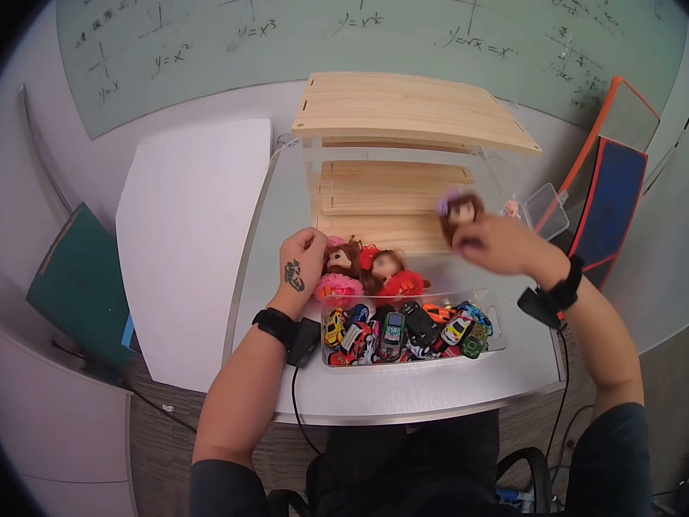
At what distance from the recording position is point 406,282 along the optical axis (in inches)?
14.88

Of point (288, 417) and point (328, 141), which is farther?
point (328, 141)

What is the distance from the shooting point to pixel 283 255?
1.278ft

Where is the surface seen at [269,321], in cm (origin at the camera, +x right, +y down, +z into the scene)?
(-10.4, 8.6, 34.7)

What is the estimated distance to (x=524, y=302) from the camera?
290mm

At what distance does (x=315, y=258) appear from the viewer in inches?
15.10

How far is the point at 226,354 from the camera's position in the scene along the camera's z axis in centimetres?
37.1

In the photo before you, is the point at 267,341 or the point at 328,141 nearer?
the point at 267,341

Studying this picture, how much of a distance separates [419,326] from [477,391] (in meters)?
0.15

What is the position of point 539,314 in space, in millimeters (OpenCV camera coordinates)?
(255, 74, 272)

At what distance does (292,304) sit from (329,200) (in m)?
0.21

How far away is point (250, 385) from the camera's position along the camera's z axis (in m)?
0.29

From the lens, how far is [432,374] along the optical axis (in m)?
0.35

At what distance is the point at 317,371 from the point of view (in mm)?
370

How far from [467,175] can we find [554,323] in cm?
33.5

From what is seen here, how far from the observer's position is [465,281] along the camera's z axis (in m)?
0.45

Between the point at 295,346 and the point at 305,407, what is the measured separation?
0.10 meters

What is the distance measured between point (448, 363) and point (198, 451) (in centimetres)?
37.5

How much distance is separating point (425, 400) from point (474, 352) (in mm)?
111

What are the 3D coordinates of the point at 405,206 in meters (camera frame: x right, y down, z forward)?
(0.114, -0.099, 0.483)
